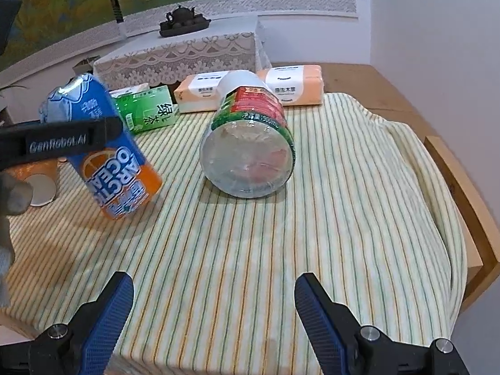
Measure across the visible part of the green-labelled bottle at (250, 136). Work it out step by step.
True size ≈ 7.5 cm
Edges: (209, 124), (295, 150)
Size in pixels = sqrt((295 - 209)^2 + (150 - 124)^2) = 90 px
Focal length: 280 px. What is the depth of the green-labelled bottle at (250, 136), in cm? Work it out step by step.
Distance from the camera = focal length * true size / size in pixels = 280 * 7.5 / 90 = 23.3 cm
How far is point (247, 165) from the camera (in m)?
0.240
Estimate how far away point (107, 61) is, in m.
1.037
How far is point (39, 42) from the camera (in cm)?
156.8
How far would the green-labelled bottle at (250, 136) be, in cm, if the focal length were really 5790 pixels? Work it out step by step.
Distance from the camera = focal length * true size / size in pixels = 5790 * 7.5 / 90 = 482.5 cm
